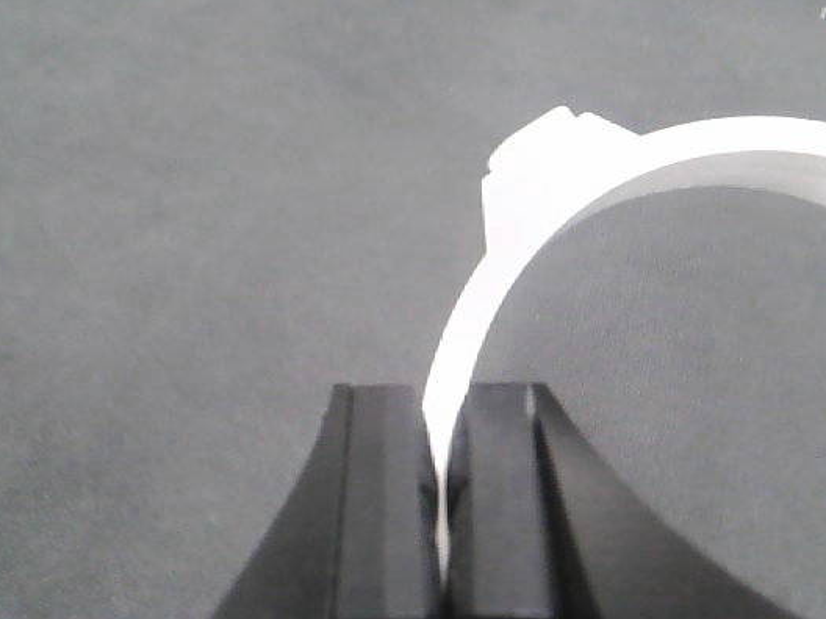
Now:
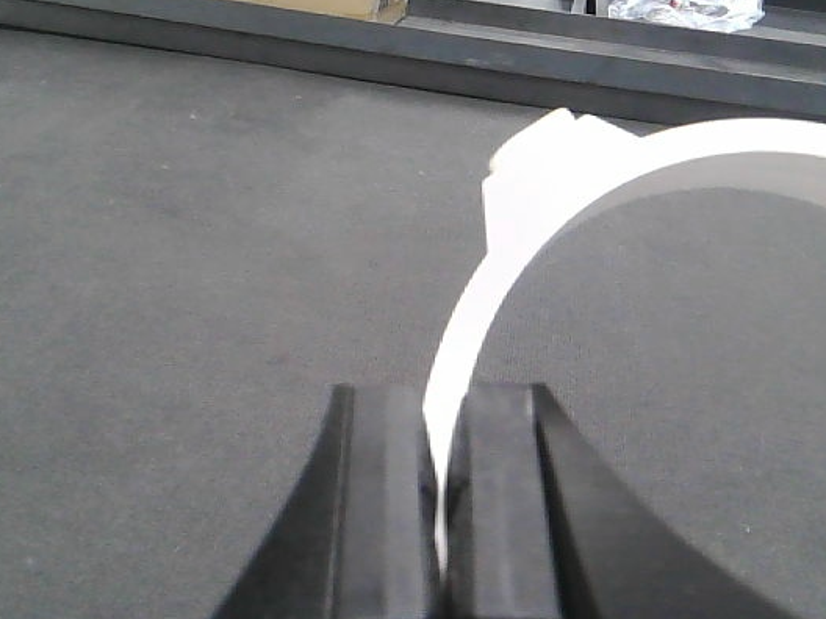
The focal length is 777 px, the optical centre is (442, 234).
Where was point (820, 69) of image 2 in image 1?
out of view
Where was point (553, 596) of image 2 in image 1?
on the gripper
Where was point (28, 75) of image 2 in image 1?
out of view
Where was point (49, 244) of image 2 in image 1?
[230, 123]
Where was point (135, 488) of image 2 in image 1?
hidden
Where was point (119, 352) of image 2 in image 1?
[302, 266]
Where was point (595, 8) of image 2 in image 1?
out of view
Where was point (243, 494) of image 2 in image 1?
hidden
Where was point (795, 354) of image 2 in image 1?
out of view
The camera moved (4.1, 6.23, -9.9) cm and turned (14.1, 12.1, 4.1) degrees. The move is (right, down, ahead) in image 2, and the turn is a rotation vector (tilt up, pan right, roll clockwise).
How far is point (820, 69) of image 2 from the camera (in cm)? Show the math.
Same point in image 1: out of view, so can't triangulate
Depth by eye ≈ 112.6 cm
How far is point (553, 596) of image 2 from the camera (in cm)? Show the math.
Same point in image 1: it moves with the camera, so can't triangulate
Depth by eye ≈ 7.8 cm
